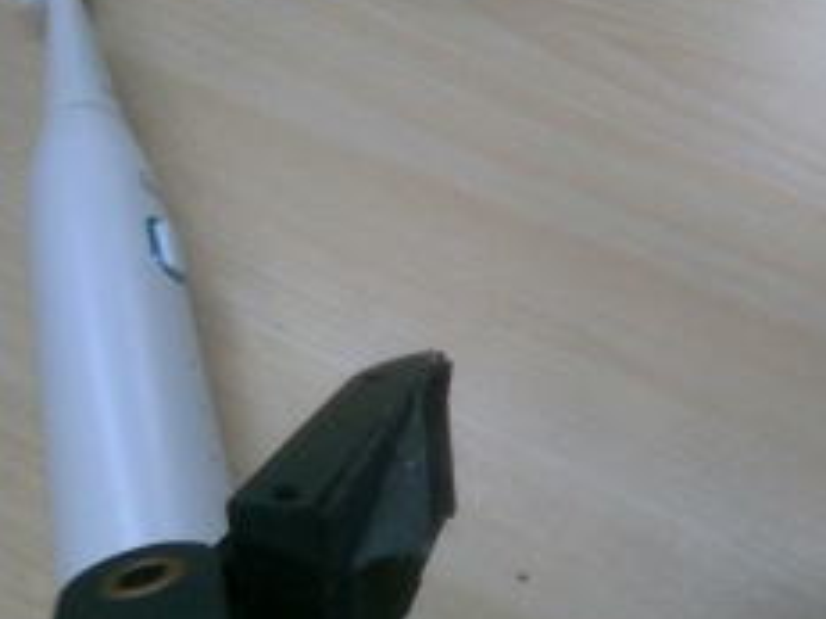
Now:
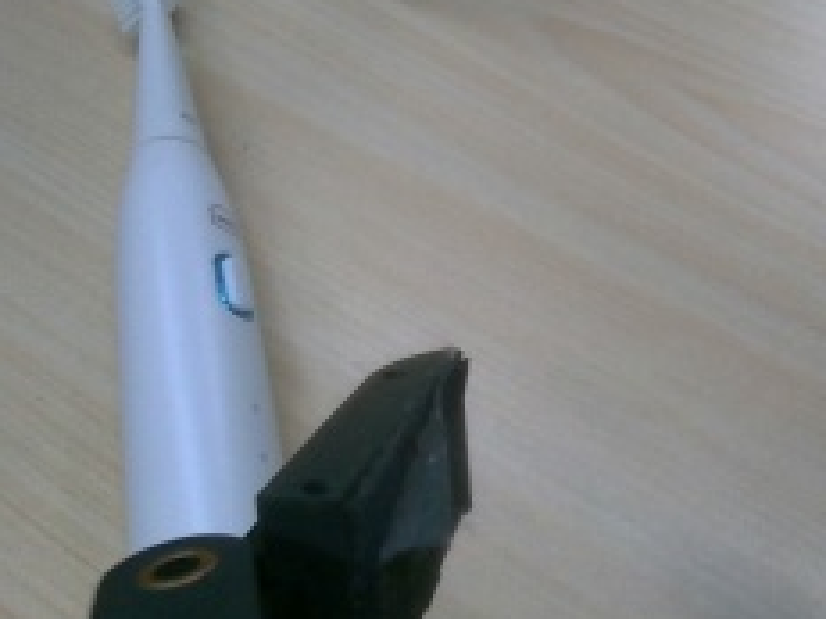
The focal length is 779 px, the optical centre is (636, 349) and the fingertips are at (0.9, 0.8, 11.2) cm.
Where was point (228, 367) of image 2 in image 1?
[153, 334]
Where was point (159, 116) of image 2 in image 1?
[72, 84]
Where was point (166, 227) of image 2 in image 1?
[84, 194]
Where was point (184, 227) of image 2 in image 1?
[104, 193]
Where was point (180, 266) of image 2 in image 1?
[101, 234]
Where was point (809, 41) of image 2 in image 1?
out of view
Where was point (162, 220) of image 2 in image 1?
[80, 187]
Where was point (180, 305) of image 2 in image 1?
[100, 274]
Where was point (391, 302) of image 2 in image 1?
[310, 261]
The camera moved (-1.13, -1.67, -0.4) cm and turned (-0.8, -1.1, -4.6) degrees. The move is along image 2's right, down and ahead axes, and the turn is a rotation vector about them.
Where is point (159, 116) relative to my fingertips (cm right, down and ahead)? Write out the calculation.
Match in image 1: (72, 84)
Lens distortion: small
Corrected for the turn = (72, 84) rotated by (0.8, 1.1, 4.6) degrees = (115, 32)
Disparity in y = 32 − 116 = -84 px
Pixels from centre = 32 − 349 = -317 px
Depth = (focal length × move down − pixels from centre × move ahead) / disparity = (779 × (-1.67) − (-317) × (-0.4)) / (-84) = (-1300.93 − 126.8) / (-84) = -1427.73 / (-84) = 17.0 cm
Right of the camera = (x − centre x) × depth / focal length = (159 − 636) × 17.0 / 779 = -10.4 cm
Down from the camera = (y − centre y) × depth / focal length = (116 − 349) × 17.0 / 779 = -5.1 cm
From the fingertips = (right, down, depth) − fingertips = (-10.4, -5.1, 17.0) − (0.9, 0.8, 11.2) = (-11.3, -5.9, 5.8) cm
Between the fingers? no
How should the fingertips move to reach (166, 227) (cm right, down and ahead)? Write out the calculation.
Match in image 1: (84, 194)
Lens distortion: small
Corrected for the turn = (84, 194) rotated by (0.8, 1.1, 4.6) degrees = (119, 142)
Disparity in y = 142 − 227 = -85 px
Pixels from centre = 142 − 349 = -207 px
Depth = (focal length × move down − pixels from centre × move ahead) / disparity = (779 × (-1.67) − (-207) × (-0.4)) / (-85) = (-1300.93 − 82.8) / (-85) = -1383.73 / (-85) = 16.3 cm
Right of the camera = (x − centre x) × depth / focal length = (166 − 636) × 16.3 / 779 = -9.8 cm
Down from the camera = (y − centre y) × depth / focal length = (227 − 349) × 16.3 / 779 = -2.6 cm
From the fingertips = (right, down, depth) − fingertips = (-9.8, -2.6, 16.3) − (0.9, 0.8, 11.2) = (-10.7, -3.4, 5.1) cm
Between the fingers? no
